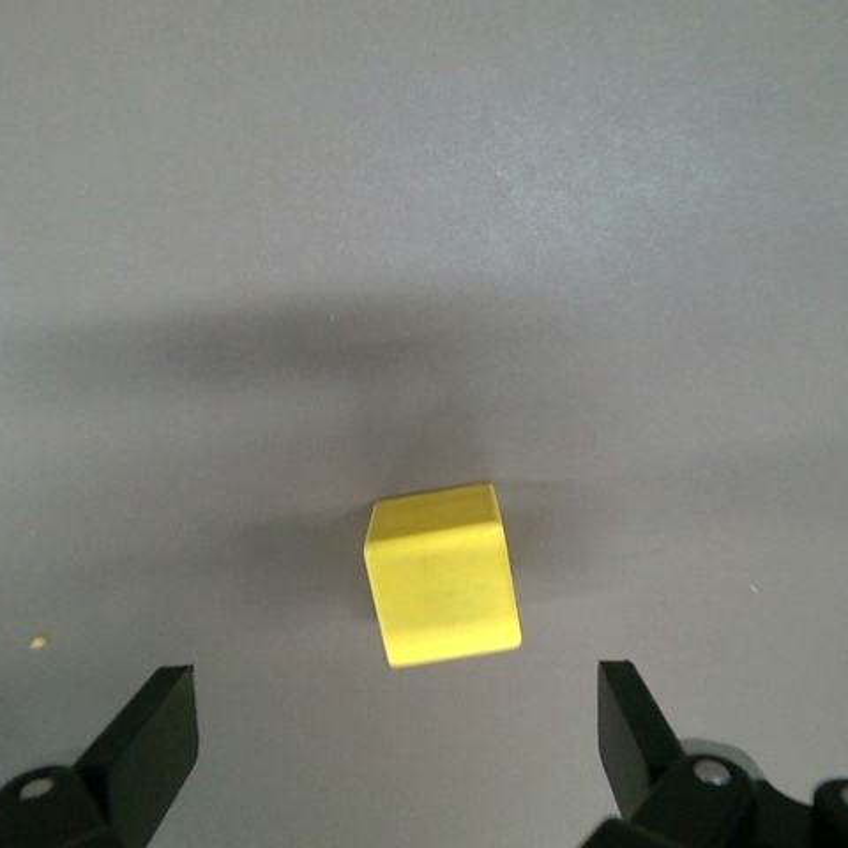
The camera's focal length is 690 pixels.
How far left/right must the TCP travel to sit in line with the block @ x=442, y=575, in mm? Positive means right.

12

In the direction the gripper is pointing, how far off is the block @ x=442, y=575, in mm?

82

